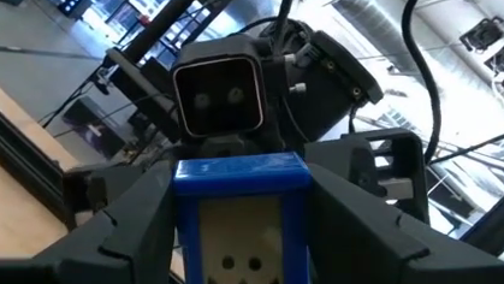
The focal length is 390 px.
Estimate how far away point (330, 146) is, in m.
0.173
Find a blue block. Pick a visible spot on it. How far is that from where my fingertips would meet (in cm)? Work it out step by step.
Where the fingertips would meet: at (236, 177), depth ≈ 11.0 cm
Blue block: at (238, 193), depth ≈ 9.1 cm
Ahead = object depth - fingertip depth = 9.1 - 11.0 = -1.9 cm
Right of the fingertips ≈ -0.1 cm
Down from the fingertips ≈ 0.1 cm
Distance = √(ahead² + right² + down²) = √((-1.9)² + (-0.1)² + 0.1²) = 1.9 cm
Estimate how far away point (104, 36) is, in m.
5.067
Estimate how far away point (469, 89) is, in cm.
384.2
